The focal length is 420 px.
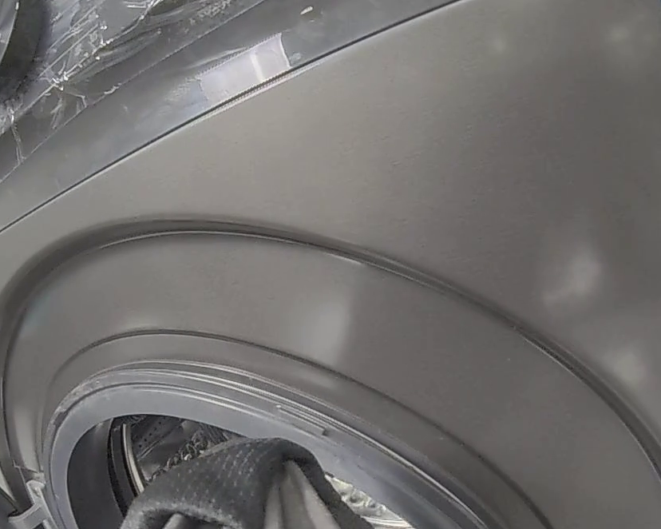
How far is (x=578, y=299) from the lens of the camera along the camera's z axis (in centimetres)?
11.2

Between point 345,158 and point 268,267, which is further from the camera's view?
point 268,267

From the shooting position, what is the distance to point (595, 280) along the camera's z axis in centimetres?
10.9

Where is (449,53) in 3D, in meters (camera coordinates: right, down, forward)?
(0.034, -0.055, 0.103)

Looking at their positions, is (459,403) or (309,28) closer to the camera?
(309,28)

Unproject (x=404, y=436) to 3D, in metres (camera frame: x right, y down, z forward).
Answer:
(0.028, 0.063, 0.149)

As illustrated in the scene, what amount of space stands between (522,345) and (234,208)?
0.100 metres

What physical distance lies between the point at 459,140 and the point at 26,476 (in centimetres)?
38.6

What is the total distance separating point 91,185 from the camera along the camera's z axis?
0.488 ft

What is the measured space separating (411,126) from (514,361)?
7.6cm

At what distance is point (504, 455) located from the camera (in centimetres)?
13.7

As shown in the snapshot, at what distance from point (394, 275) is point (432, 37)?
6.8 cm

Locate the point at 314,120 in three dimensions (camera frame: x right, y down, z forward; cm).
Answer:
(-0.4, -4.2, 11.8)

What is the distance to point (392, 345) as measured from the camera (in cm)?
13.7

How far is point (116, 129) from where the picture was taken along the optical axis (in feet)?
0.451

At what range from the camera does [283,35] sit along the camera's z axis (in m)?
0.112

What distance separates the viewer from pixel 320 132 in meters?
0.119

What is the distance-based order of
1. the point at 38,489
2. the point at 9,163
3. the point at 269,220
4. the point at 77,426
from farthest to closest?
the point at 38,489, the point at 77,426, the point at 9,163, the point at 269,220

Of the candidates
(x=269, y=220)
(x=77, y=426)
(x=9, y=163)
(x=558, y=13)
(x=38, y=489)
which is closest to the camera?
(x=558, y=13)

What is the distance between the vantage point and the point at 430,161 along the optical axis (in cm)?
11.3

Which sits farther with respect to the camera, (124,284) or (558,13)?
(124,284)

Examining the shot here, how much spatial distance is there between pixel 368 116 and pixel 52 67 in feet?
0.428

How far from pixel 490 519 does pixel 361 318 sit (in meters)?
0.096
